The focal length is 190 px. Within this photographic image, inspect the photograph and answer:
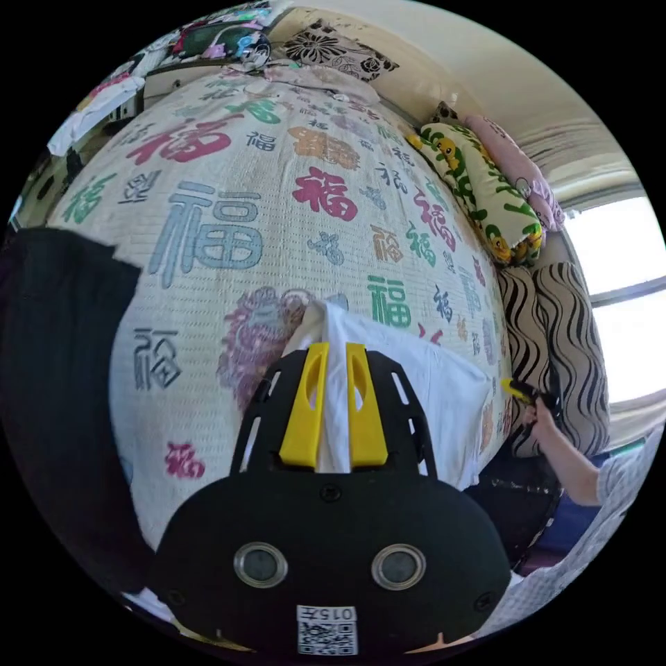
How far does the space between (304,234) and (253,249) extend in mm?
77

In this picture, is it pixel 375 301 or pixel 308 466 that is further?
pixel 375 301

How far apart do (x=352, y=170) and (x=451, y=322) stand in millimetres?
411

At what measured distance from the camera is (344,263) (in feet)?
0.91

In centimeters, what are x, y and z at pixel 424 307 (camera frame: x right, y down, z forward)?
(17.6, -6.5, 35.6)

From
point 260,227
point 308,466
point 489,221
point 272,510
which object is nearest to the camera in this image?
point 272,510

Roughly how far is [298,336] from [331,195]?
0.26 metres

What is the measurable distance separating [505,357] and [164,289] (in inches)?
44.34

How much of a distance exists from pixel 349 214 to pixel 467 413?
1.708 ft

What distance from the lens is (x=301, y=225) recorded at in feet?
0.83

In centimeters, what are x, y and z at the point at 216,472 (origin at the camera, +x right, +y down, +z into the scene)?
(-13.1, 14.4, 16.1)

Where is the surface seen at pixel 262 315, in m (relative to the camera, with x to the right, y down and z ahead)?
(-0.083, -0.029, 0.212)

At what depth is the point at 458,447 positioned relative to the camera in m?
0.37

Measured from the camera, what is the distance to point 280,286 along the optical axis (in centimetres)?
22.6

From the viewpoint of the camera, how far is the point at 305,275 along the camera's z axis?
245 mm

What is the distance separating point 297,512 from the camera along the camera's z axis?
4.0cm

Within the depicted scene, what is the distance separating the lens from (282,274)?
0.23 metres

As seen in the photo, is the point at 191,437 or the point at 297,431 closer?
the point at 297,431

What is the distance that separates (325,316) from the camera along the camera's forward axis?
23.1 cm

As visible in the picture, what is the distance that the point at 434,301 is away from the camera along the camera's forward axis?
0.38m

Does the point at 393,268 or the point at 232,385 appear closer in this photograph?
the point at 232,385

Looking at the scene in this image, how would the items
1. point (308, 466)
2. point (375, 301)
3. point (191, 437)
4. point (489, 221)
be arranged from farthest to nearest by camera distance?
point (489, 221)
point (375, 301)
point (191, 437)
point (308, 466)

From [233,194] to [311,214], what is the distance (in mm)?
121
